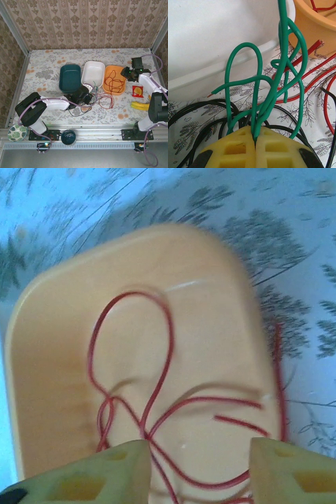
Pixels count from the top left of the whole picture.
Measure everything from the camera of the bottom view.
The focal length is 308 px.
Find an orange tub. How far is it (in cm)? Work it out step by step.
Pixel: (52, 329)
Edges: (8, 388), (280, 369)
Size in pixels = sqrt((280 - 8)^2 + (388 - 369)^2) = 273 px
Physical size: about 16.8 cm
Depth = focal length * physical size / size in pixels = 308 * 16.8 / 273 = 19.0 cm
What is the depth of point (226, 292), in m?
0.198
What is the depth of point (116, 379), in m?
0.231
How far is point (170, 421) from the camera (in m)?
0.214
